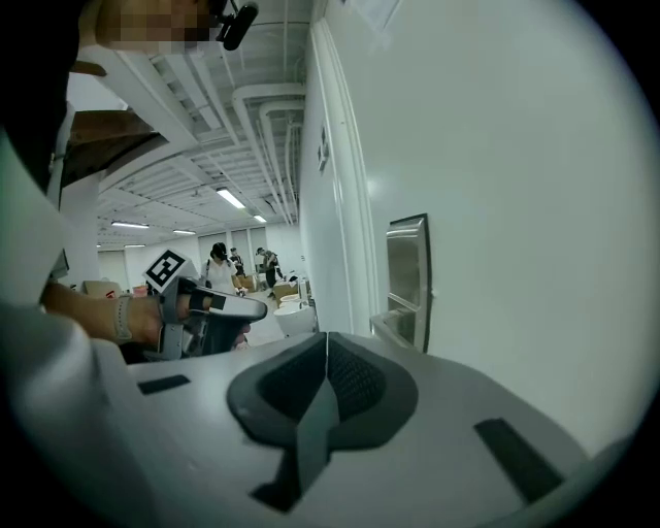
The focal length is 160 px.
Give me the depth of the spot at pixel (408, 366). about 0.060 meters
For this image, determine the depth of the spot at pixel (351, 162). about 0.294 meters
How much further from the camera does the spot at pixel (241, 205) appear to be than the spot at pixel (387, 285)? about 2.703 meters
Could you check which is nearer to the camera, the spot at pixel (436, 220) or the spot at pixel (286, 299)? the spot at pixel (436, 220)
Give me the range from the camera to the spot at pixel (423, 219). about 0.151 meters
